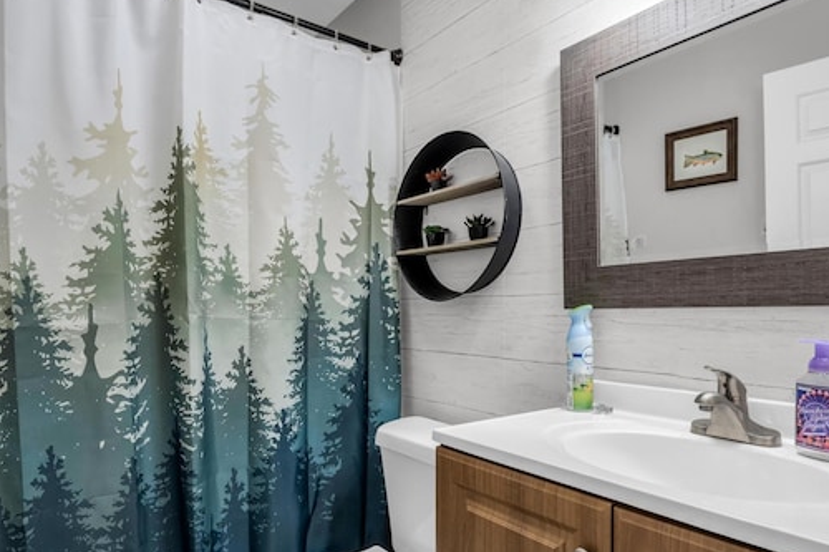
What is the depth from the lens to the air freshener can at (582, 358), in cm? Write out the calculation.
Opposite edges: (579, 305), (581, 411)
Real size parallel to the image plane ≈ 24.4 cm
Size in pixels = sqrt((581 - 579)^2 + (411 - 305)^2) = 106 px
Focal length ≈ 530 px
Distance = focal length * real size / size in pixels = 530 * 24.4 / 106 = 122.0 cm
